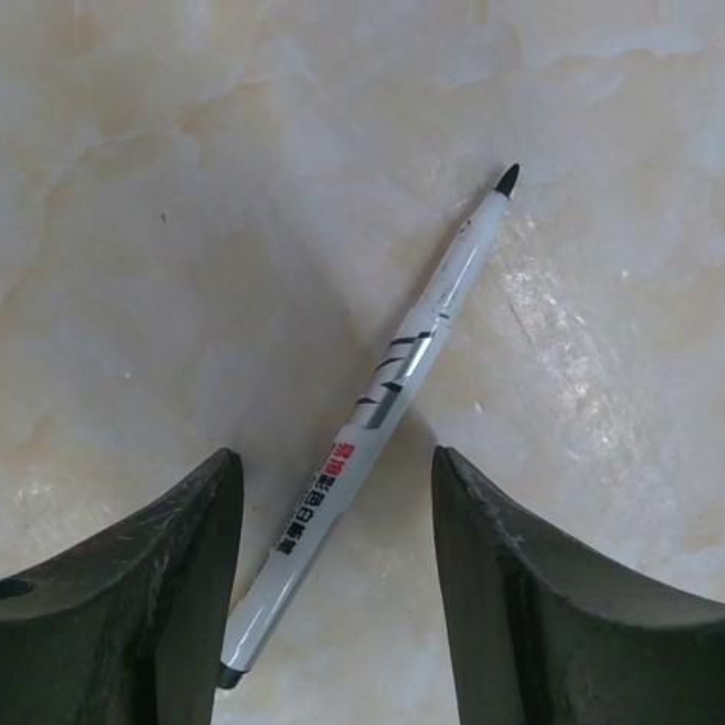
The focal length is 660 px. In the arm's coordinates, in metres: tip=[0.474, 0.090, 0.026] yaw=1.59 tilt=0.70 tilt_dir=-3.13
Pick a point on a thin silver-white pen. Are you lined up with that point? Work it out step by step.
Thin silver-white pen: pixel (380, 396)
Going straight down, the gripper lands at: (337, 460)
Error right in the image ≈ 0.009 m
Error up in the image ≈ 0.016 m
Image right, in the arm's axes = (cos(yaw), sin(yaw)) = (cos(1.59), sin(1.59)) = (-0.019, 1.000)
Image up, in the arm's axes = (-sin(yaw), cos(yaw)) = (-1.000, -0.019)
Move = error right × image right + error up × image up = 0.009 × (-0.019, 1.000) + 0.016 × (-1.000, -0.019) = (-0.016, 0.009) m
New position = tip + move = (0.474, 0.090) + (-0.016, 0.009) = (0.458, 0.099) m
Length of the move = √((-0.016)² + 0.009²) = 0.018 m
Lined up (within 0.02 m)? 0.018 < 0.02, so yes
